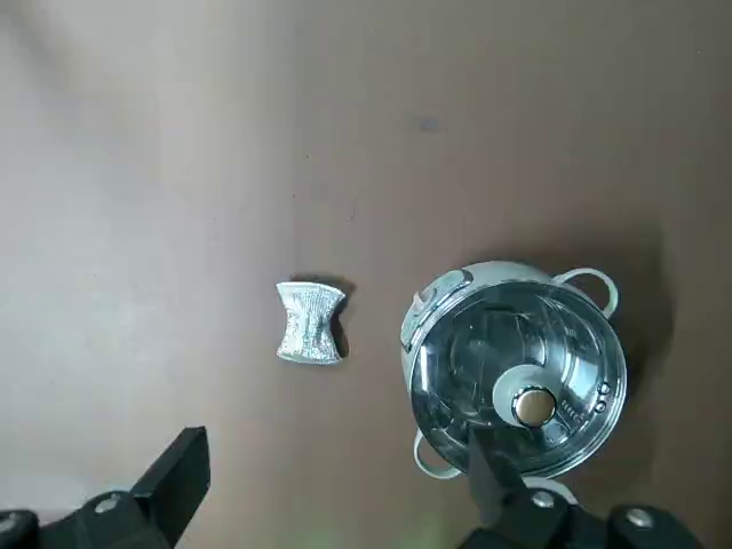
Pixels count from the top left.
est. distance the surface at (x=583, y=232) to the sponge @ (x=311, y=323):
38.9 centimetres.
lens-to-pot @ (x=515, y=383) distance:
44.8 centimetres.
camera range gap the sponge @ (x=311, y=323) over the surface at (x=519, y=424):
16.6 centimetres.
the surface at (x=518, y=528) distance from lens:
8.6 centimetres.
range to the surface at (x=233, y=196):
60.7 centimetres.
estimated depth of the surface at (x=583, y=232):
59.2 centimetres.
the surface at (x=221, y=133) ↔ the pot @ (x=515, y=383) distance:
48.2 centimetres.
